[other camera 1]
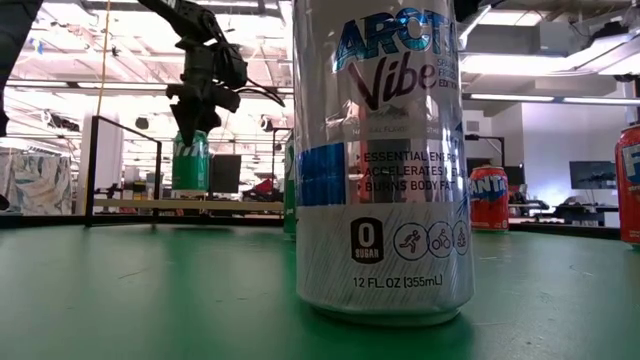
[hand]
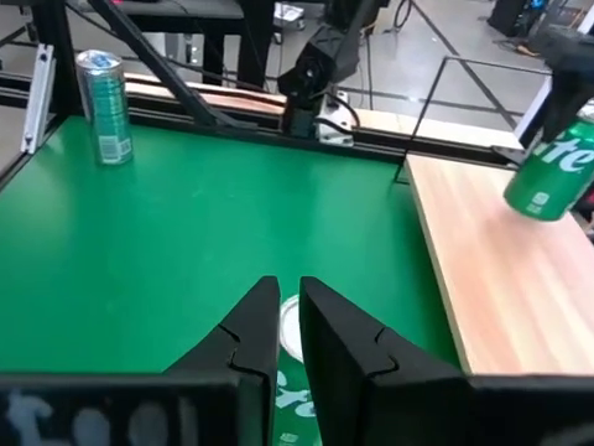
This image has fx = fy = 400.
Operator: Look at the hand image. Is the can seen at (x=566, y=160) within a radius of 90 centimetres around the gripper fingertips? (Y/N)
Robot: Y
